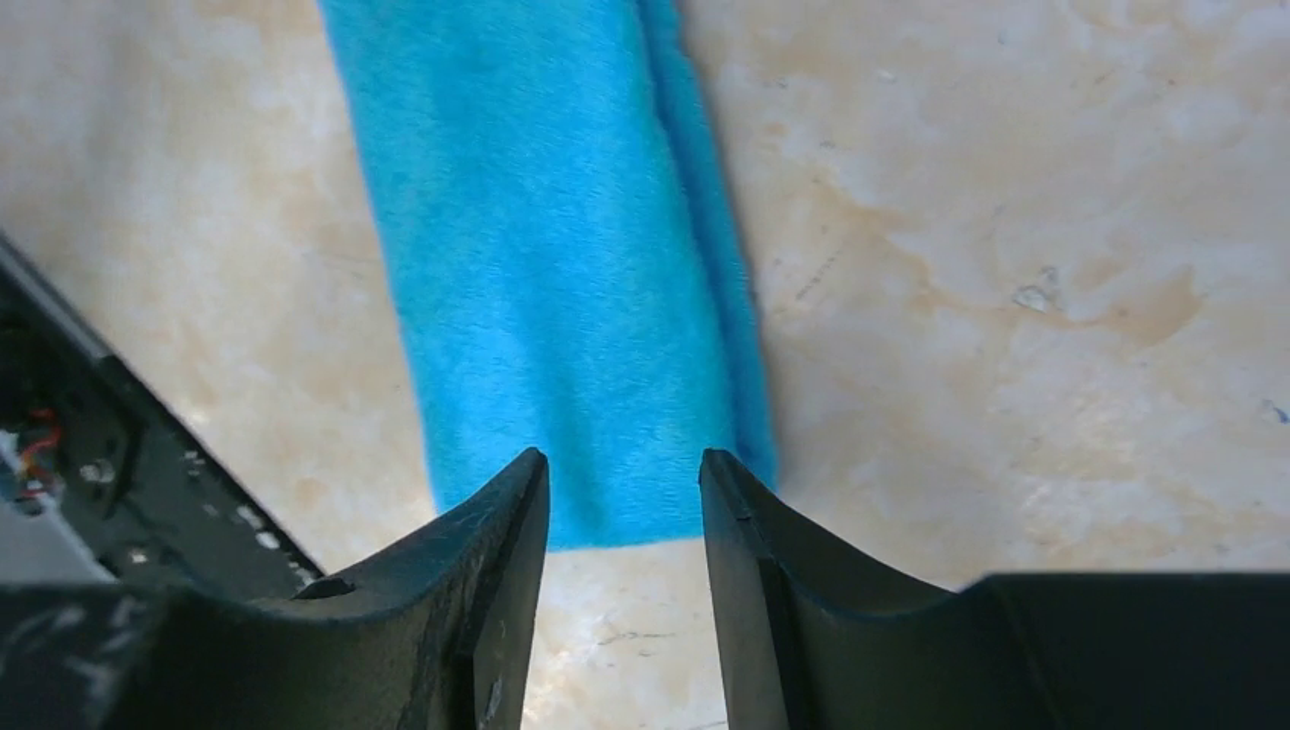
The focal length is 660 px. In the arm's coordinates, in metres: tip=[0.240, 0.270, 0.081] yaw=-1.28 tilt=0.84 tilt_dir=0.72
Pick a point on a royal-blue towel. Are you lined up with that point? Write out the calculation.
Royal-blue towel: pixel (534, 136)
Going straight down, the gripper lands at: (700, 421)
Error right in the image ≈ -0.053 m
Error up in the image ≈ 0.084 m
Image right, in the arm's axes = (cos(yaw), sin(yaw)) = (cos(-1.28), sin(-1.28)) = (0.287, -0.958)
Image up, in the arm's axes = (-sin(yaw), cos(yaw)) = (0.958, 0.287)
Move = error right * image right + error up * image up = -0.053 * (0.287, -0.958) + 0.084 * (0.958, 0.287) = (0.065, 0.075) m
Goal = tip + move = (0.240, 0.270) + (0.065, 0.075) = (0.305, 0.345) m
Length of the move = sqrt(0.065^2 + 0.075^2) = 0.099 m
Lined up (within 0.02 m)? 0.099 >= 0.02, so no
